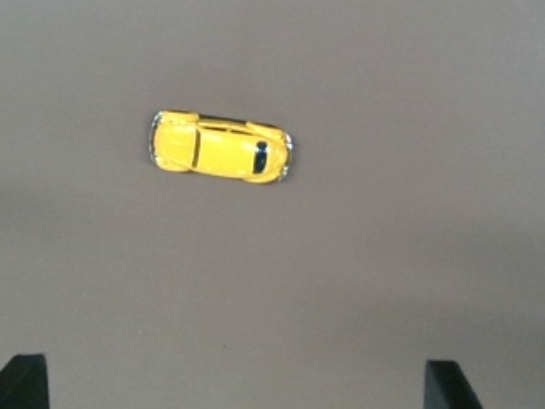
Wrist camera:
From the wrist camera, does the yellow beetle car at (189, 141) show up left or right of the gripper? left
Q: Based on the wrist camera image, which vertical direction must the end effector shift to point directly at the yellow beetle car at (189, 141)? up
How far forward of the tool tip is the yellow beetle car at (189, 141), along the tool axis (inches)? Round it. Digits only. 13
